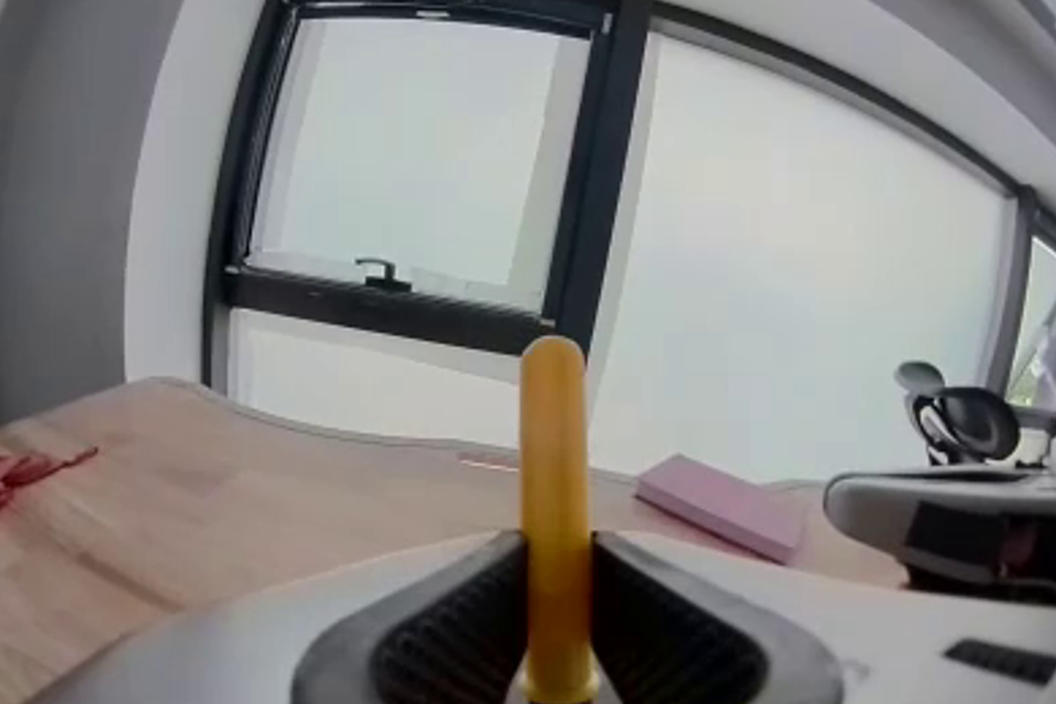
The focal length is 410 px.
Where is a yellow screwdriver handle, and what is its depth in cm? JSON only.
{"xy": [551, 369], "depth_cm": 11.1}
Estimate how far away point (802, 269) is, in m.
1.052
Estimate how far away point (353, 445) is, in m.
0.580
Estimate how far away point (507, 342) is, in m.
0.954
